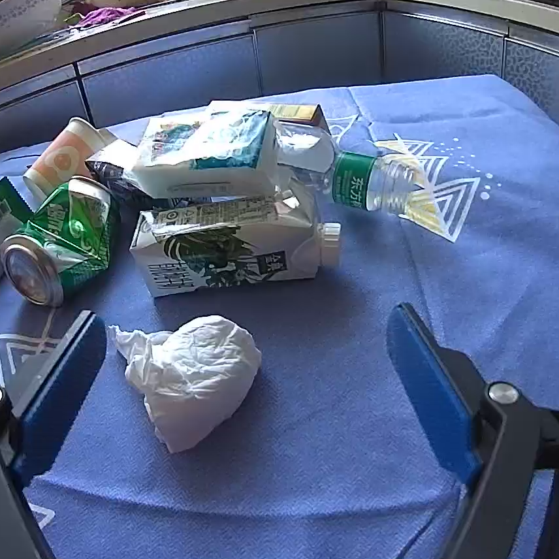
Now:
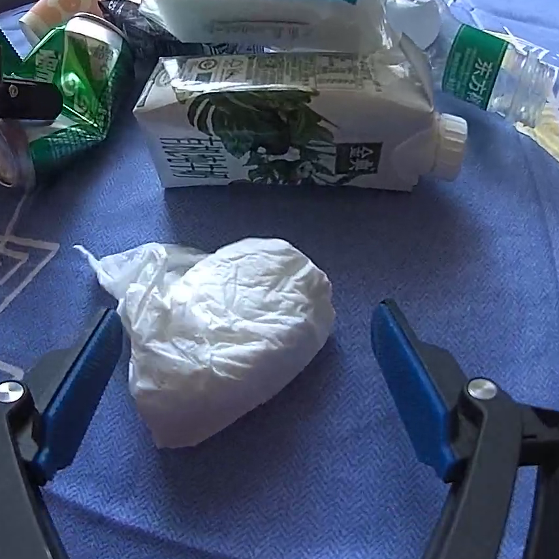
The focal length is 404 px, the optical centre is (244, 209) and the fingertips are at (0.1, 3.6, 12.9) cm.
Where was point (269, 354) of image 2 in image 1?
[224, 382]
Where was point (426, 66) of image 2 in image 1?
[311, 194]
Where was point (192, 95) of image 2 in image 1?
[165, 237]
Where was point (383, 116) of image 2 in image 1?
[281, 235]
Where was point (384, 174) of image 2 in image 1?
[291, 269]
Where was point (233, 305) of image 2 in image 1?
[197, 358]
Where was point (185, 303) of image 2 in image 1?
[170, 363]
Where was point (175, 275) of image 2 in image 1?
[158, 346]
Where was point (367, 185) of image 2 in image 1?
[283, 278]
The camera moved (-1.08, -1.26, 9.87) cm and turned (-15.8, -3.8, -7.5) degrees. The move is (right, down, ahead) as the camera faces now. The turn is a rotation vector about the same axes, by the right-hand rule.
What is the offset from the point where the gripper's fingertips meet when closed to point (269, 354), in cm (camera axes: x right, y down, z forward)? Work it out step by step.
In image 1: (224, 382)
Lens distortion: too large to triangulate
Depth ≈ 11.1 cm
Right of the camera ≈ 0.7 cm
Down from the camera ≈ 4.2 cm
Offset = (right, down, depth) − fingertips = (0.7, 4.2, 11.1) − (0.1, 3.6, 12.9) = (0.6, 0.6, -1.8) cm
Would the fingertips close on that exact spot? yes
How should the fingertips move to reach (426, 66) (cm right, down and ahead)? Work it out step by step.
In image 1: (311, 194)
Lens distortion: too large to triangulate
Depth ≈ 15.1 cm
Right of the camera ≈ 7.7 cm
Down from the camera ≈ -6.0 cm
Offset = (right, down, depth) − fingertips = (7.7, -6.0, 15.1) − (0.1, 3.6, 12.9) = (7.6, -9.6, 2.2) cm
Would the fingertips close on that exact spot? no
